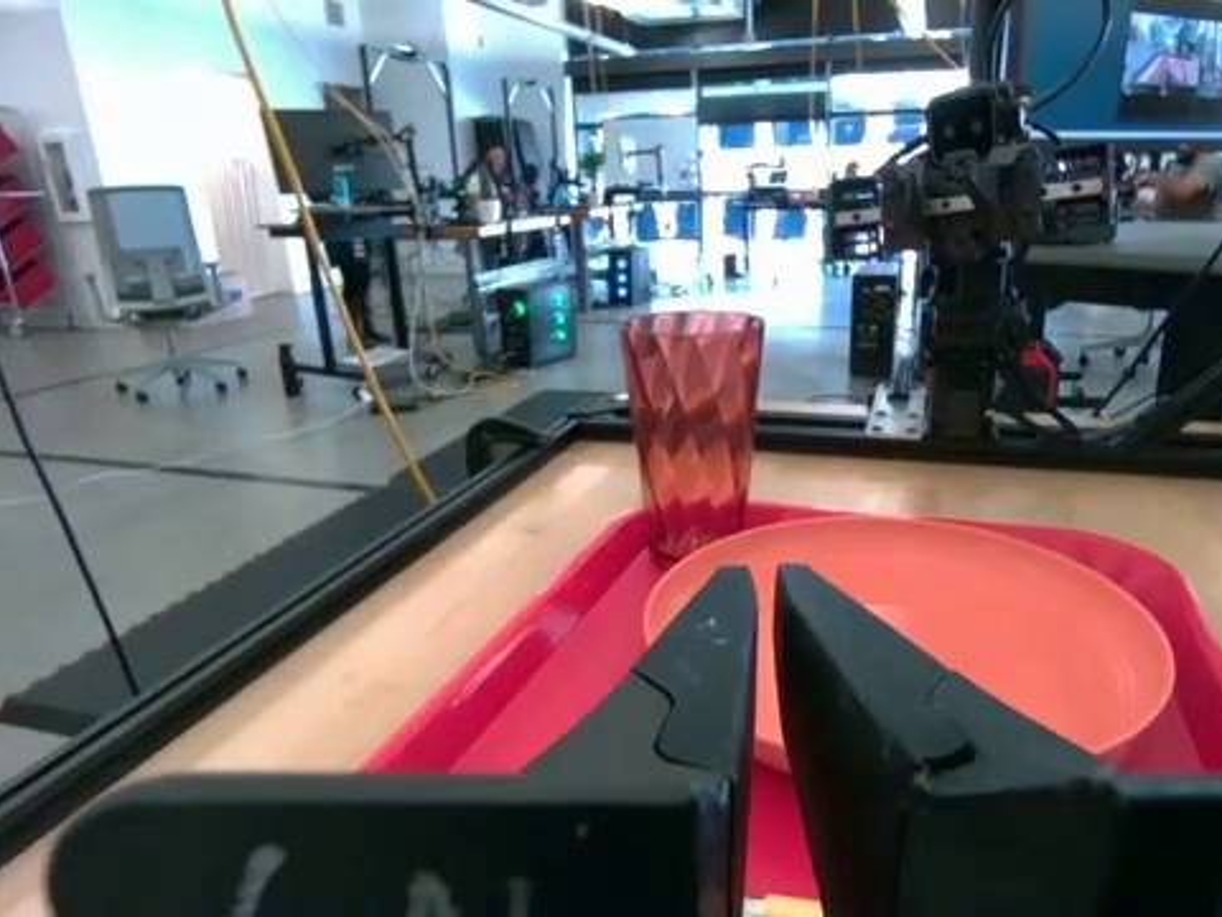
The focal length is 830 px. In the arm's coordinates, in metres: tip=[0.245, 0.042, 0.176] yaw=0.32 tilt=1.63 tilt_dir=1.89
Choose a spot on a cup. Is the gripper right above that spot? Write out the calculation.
Cup: at (693, 352)
Where the gripper would land: below the image
Offset right in the image ≈ -0.015 m
Offset up in the image ≈ 0.381 m
Image right, in the arm's axes = (cos(yaw), sin(yaw)) = (cos(0.32), sin(0.32)) = (0.949, 0.315)
Image up, in the arm's axes = (-sin(yaw), cos(yaw)) = (-0.315, 0.949)
Move = offset right × image right + offset up × image up = -0.015 × (0.949, 0.315) + 0.381 × (-0.315, 0.949) = (-0.134, 0.357) m
Target = tip + move = (0.245, 0.042) + (-0.134, 0.357) = (0.111, 0.399) m
Length of the move = √((-0.134)² + 0.357²) = 0.381 m
Lined up (within 0.02 m)? 0.381 ≥ 0.02, so no
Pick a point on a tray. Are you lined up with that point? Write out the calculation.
Tray: at (556, 658)
Where the gripper would land: below the image
Offset right in the image ≈ -0.094 m
Offset up in the image ≈ 0.295 m
Image right, in the arm's axes = (cos(yaw), sin(yaw)) = (cos(0.32), sin(0.32)) = (0.949, 0.315)
Image up, in the arm's axes = (-sin(yaw), cos(yaw)) = (-0.315, 0.949)
Move = offset right × image right + offset up × image up = -0.094 × (0.949, 0.315) + 0.295 × (-0.315, 0.949) = (-0.182, 0.250) m
Target = tip + move = (0.245, 0.042) + (-0.182, 0.250) = (0.063, 0.292) m
Length of the move = √((-0.182)² + 0.250²) = 0.309 m
Lined up (within 0.02 m)? 0.309 ≥ 0.02, so no
